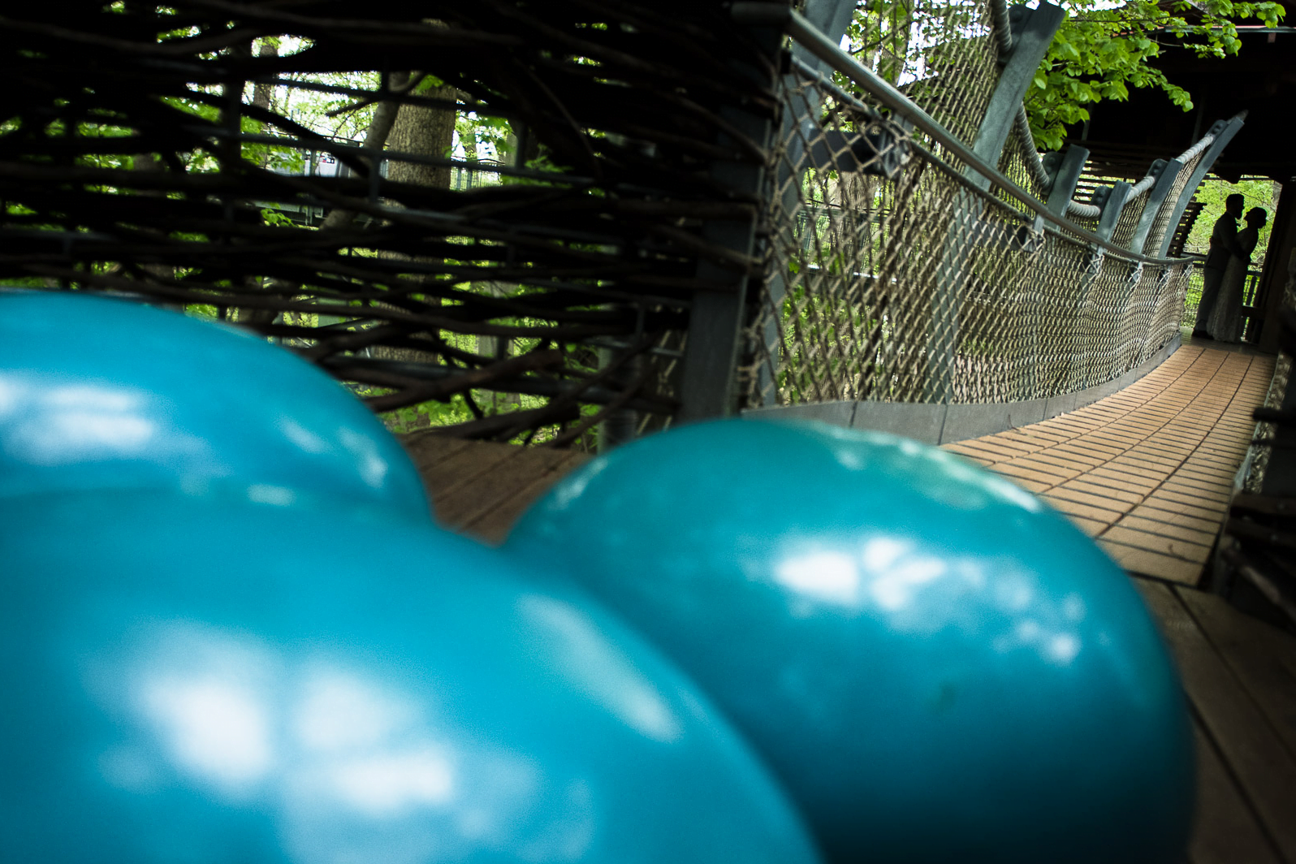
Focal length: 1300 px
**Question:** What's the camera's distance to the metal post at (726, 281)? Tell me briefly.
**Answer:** The metal post at (726, 281) appears at a camera distance of 11.7ft.

